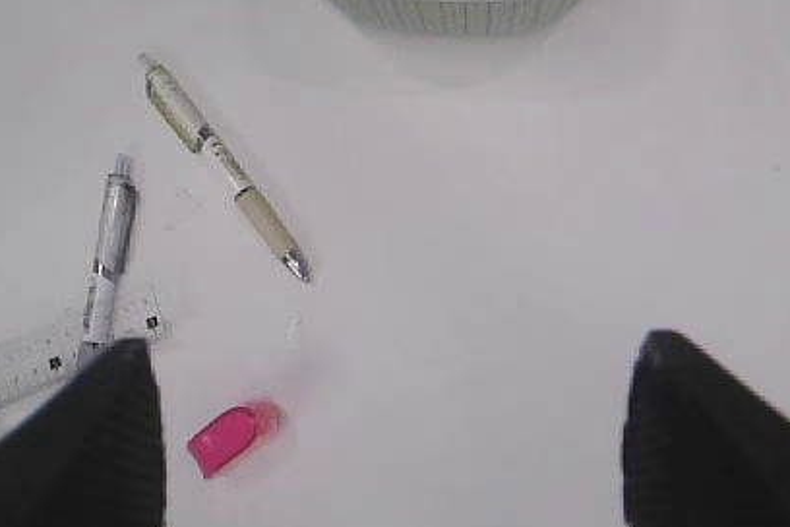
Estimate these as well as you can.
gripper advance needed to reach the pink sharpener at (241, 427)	23 cm
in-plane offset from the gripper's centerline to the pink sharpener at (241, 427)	Left by 6 cm, down by 20 cm
